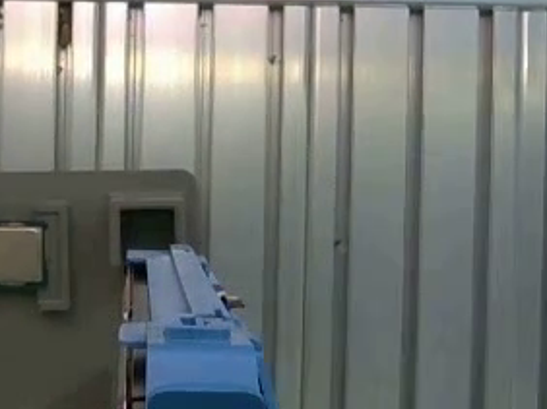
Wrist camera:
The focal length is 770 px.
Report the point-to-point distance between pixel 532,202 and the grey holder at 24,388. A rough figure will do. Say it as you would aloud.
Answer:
Thirty-one centimetres
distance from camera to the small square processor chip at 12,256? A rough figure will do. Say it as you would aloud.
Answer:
Forty centimetres
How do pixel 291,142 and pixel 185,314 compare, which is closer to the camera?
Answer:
Pixel 185,314
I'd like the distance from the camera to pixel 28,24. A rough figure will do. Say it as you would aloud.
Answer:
Forty-one centimetres
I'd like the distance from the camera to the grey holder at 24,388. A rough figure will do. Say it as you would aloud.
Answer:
Forty-two centimetres
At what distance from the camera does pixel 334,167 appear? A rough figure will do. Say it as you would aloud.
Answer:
Forty-five centimetres
